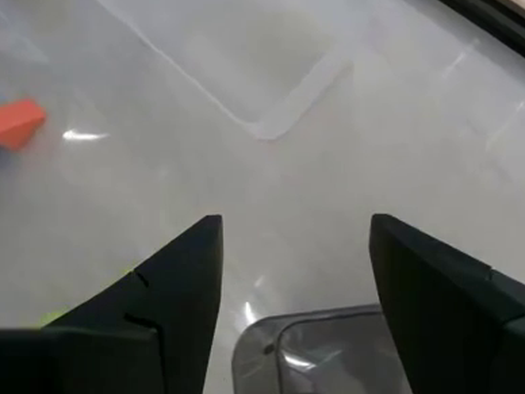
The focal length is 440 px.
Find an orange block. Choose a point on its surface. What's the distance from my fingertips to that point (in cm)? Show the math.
Where the fingertips would meet: pixel (307, 240), depth: about 10.9 cm
Orange block: pixel (7, 125), depth: about 36.0 cm
Forward = object depth - fingertip depth = 36.0 - 10.9 = 25.1 cm
Right of the fingertips: about -22.2 cm
Down from the fingertips: about -5.1 cm
Total distance = sqrt(forward^2 + right^2 + down^2) = sqrt(25.1^2 + (-22.2)^2 + (-5.1)^2) = 33.9 cm
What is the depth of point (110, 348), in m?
0.044
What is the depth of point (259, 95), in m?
0.357
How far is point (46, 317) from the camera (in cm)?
34.5
